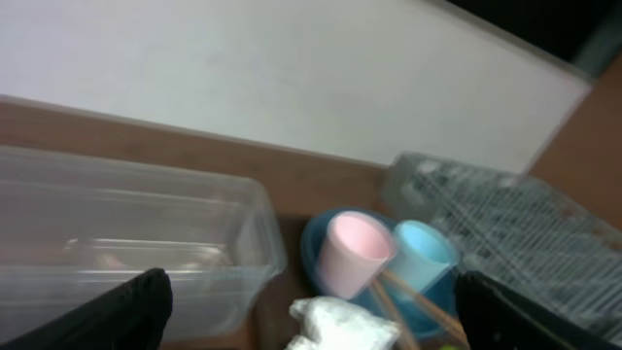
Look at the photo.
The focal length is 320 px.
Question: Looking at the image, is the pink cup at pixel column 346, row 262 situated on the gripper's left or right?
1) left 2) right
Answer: 2

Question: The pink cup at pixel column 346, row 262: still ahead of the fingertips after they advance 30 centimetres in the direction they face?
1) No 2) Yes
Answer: 1

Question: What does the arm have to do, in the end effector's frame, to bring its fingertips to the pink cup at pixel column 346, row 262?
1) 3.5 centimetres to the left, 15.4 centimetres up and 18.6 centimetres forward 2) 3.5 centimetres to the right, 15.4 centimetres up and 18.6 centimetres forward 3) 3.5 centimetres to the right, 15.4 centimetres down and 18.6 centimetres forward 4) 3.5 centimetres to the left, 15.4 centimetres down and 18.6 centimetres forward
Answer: 3

